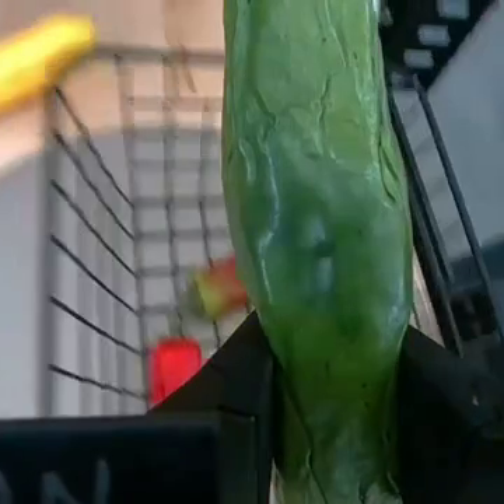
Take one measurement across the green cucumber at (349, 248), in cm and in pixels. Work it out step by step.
Actual size ≈ 3.2 cm
Opposite edges: (237, 258), (412, 243)
Size in pixels = √((412 − 237)² + (258 − 243)²) = 176 px
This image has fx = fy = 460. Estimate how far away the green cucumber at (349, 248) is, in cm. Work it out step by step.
Distance from the camera = focal length × actual size ÷ size in pixels = 460 × 3.2 ÷ 176 = 8.4 cm
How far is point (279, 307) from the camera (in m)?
0.08
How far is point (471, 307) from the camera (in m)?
0.36
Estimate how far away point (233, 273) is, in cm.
28.8
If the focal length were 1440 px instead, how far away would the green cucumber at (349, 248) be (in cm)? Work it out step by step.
Distance from the camera = focal length × actual size ÷ size in pixels = 1440 × 3.2 ÷ 176 = 26.2 cm
